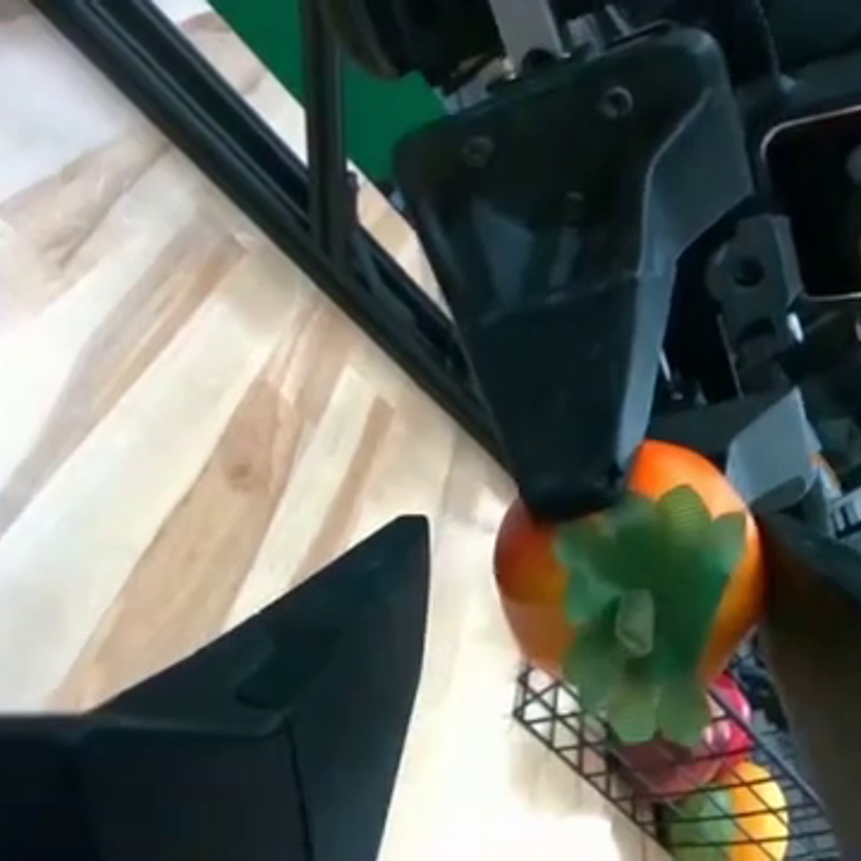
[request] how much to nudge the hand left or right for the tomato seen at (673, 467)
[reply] right 0.6 cm
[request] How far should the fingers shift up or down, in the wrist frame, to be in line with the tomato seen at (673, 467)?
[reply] up 1.7 cm
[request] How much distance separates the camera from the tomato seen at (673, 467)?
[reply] about 9.5 cm
